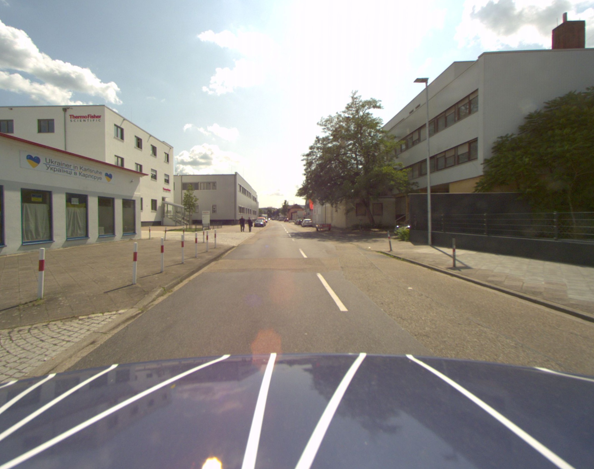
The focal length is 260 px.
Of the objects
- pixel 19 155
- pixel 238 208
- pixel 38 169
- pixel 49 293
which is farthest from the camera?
pixel 238 208

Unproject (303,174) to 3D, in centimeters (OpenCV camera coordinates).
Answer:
(59, -721, 3167)

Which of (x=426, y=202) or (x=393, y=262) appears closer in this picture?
(x=393, y=262)

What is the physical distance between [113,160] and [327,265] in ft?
98.3

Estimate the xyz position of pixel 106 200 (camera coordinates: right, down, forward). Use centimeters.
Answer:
(-1319, -235, 1701)

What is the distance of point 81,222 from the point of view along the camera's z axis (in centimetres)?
1266

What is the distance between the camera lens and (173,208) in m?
46.6

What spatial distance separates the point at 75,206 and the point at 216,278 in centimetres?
1038

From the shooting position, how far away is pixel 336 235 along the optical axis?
24.9 metres

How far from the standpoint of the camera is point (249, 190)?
7168 cm

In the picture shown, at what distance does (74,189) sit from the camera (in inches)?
476

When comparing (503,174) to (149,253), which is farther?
(503,174)

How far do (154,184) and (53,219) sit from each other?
2897 cm

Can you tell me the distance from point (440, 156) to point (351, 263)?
19.0 m

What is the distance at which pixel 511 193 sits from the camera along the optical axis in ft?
61.4

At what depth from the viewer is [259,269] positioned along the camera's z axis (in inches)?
340

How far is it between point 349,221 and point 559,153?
1973cm

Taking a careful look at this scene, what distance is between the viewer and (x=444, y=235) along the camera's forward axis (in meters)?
13.5

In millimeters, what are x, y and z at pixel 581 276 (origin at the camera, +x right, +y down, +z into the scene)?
(7095, 1027, 7403)

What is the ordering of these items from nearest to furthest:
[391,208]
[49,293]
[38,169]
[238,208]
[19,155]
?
[49,293] < [19,155] < [38,169] < [391,208] < [238,208]

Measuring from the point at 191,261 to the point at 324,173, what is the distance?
2222 centimetres

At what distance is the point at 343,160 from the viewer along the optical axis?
2940 centimetres

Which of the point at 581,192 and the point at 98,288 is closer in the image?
the point at 98,288
